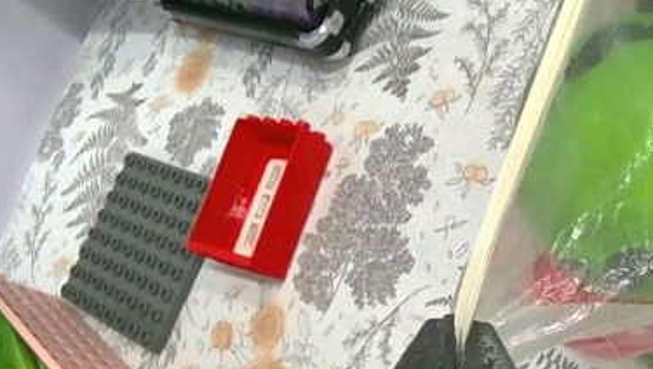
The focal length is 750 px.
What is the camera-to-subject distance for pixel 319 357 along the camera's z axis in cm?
45.4

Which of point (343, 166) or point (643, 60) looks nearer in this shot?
point (643, 60)

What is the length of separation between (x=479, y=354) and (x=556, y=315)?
48 mm

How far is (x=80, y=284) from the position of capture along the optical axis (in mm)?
616

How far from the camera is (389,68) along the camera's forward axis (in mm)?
511

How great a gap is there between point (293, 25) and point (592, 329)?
411mm

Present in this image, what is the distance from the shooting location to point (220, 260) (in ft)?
1.63

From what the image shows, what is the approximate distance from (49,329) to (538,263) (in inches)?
17.93

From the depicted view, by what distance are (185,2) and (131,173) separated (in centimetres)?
14.1

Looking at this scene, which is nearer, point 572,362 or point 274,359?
point 572,362

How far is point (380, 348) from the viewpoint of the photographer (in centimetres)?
42.8

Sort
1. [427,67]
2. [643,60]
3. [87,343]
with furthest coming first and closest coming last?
[87,343]
[427,67]
[643,60]

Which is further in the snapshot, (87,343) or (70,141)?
(70,141)

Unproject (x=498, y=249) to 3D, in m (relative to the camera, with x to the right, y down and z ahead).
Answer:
(0.033, 0.012, 0.139)

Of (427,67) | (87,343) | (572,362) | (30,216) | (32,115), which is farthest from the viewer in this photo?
(32,115)

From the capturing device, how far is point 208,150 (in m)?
0.60

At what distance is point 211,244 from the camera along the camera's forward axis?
1.720 ft

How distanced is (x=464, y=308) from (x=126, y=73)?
624 mm

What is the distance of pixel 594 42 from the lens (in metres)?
0.16

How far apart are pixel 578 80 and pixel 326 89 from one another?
15.19 inches

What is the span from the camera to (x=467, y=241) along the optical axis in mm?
420

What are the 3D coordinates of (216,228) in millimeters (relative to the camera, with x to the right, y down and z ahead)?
(-71, 31, 527)

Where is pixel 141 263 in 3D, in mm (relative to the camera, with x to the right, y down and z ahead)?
(-132, 59, 581)
